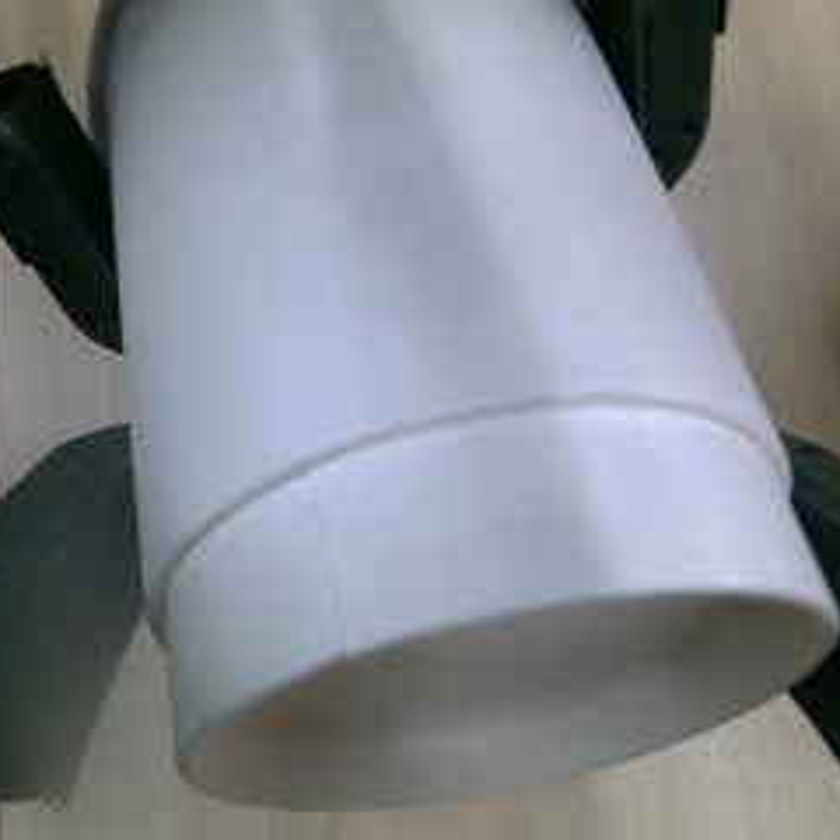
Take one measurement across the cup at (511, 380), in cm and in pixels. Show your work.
Actual size ~ 5.4 cm
Opposite edges: (131, 415), (741, 359)
Apparent size = sqrt((741 - 131)**2 + (415 - 359)**2) = 613 px
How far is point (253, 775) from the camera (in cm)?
7.3
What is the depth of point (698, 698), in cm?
7.8
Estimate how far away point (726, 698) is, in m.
0.077
